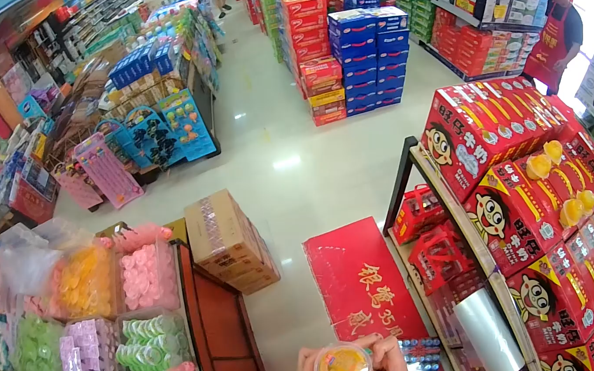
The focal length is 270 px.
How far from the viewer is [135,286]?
774 millimetres

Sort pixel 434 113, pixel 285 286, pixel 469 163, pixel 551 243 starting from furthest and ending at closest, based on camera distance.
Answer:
pixel 285 286 → pixel 434 113 → pixel 469 163 → pixel 551 243

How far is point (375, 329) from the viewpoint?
4.254ft

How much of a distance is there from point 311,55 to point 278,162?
0.87 meters

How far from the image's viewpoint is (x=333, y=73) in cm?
181.9

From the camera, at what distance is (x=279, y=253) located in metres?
1.68

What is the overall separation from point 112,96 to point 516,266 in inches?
90.06

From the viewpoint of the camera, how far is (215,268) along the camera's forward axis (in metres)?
1.13

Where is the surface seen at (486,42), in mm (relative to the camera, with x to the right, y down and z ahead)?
(1769, -1424, 1843)

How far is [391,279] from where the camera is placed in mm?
1423

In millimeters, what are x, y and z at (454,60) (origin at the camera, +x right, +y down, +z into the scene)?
(1674, -1406, 2340)

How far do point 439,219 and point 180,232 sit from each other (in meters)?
1.21

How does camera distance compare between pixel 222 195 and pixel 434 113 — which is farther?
pixel 222 195

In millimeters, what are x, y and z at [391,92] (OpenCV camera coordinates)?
(777, -795, 2073)

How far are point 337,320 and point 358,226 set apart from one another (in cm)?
59.4

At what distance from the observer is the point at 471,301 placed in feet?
2.08

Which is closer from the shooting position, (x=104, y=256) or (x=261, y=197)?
(x=104, y=256)

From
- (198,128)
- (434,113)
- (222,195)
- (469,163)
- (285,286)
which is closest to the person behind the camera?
(469,163)

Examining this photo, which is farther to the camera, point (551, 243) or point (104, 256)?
point (104, 256)

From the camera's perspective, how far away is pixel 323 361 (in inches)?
10.81

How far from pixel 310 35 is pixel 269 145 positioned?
2.937 ft

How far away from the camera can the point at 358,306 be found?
1381 mm

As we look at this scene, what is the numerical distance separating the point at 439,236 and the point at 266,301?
3.337 ft
